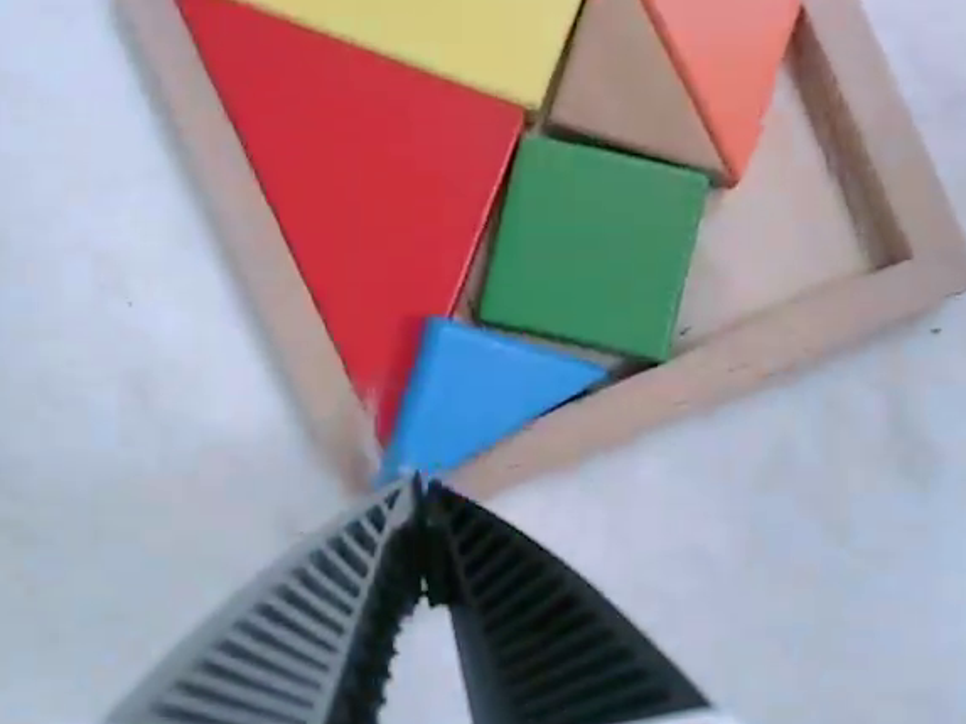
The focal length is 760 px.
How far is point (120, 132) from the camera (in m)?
0.150
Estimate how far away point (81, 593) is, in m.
0.153
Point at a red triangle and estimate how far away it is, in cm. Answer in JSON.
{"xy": [351, 181], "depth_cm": 13.9}
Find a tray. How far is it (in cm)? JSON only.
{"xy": [884, 132], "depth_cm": 13.7}
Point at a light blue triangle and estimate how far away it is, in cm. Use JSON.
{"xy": [477, 395], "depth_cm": 14.0}
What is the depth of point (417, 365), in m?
0.140
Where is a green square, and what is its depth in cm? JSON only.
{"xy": [592, 245], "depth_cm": 13.8}
